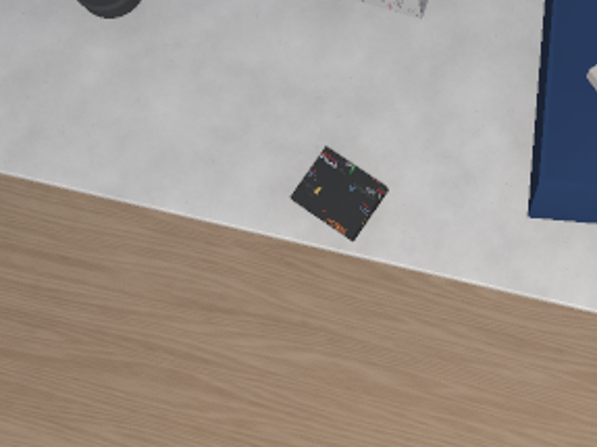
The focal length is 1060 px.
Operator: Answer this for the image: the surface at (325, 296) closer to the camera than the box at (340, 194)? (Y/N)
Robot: N
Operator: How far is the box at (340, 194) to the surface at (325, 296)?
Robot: 95.4cm
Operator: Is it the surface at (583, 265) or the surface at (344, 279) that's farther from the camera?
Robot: the surface at (344, 279)
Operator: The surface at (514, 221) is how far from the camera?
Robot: 112.1cm
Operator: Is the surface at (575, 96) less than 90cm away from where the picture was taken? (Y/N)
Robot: N
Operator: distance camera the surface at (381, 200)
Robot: 114.5cm
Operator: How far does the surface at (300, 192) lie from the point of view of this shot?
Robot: 113.5cm
